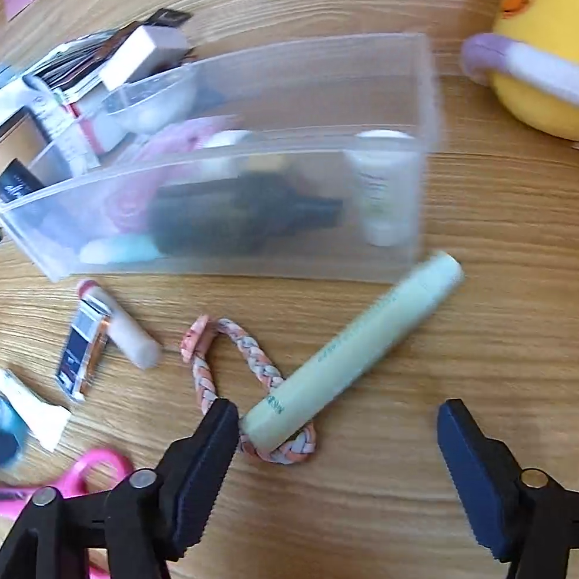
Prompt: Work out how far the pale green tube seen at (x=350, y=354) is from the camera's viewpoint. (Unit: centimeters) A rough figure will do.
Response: 13

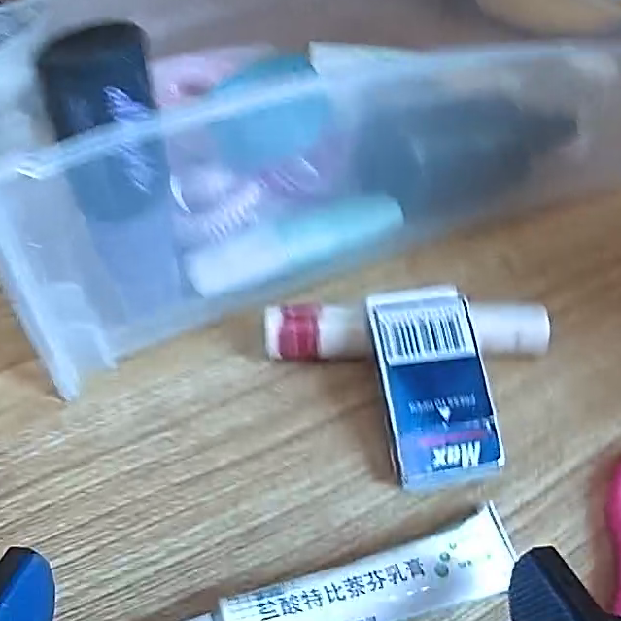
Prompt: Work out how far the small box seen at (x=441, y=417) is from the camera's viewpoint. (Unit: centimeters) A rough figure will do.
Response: 15

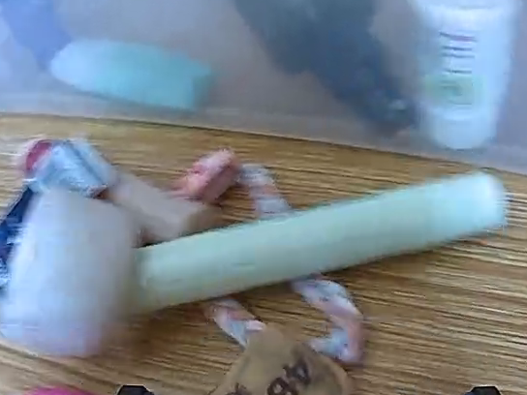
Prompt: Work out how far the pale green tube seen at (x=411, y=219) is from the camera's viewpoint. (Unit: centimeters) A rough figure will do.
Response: 14

